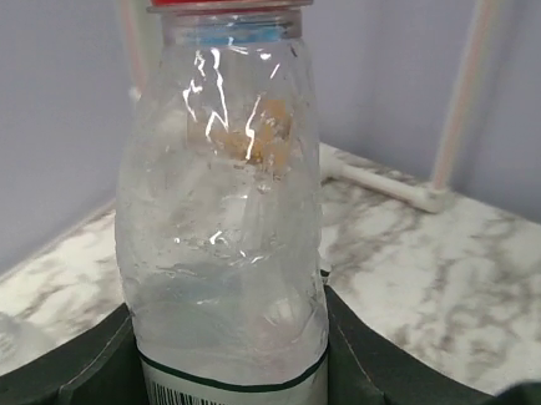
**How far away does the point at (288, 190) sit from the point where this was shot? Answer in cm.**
9.9 cm.

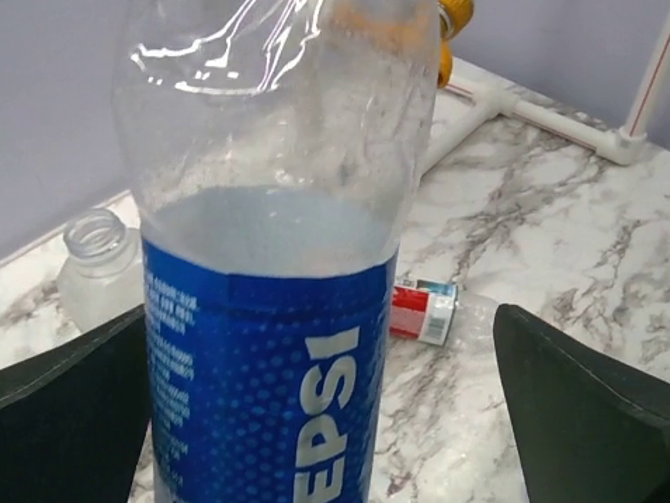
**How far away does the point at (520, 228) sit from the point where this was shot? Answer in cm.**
64.9 cm.

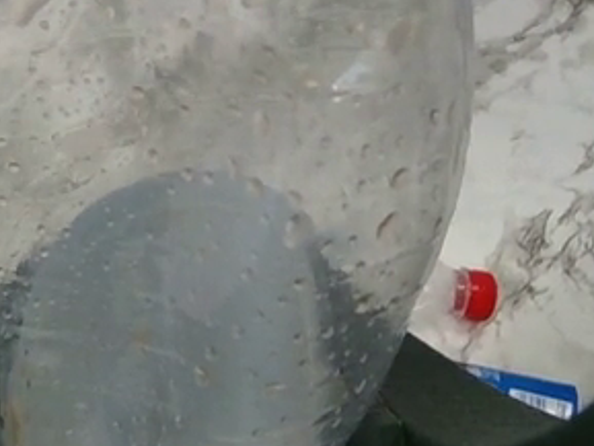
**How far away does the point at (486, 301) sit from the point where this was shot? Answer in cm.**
52.0 cm.

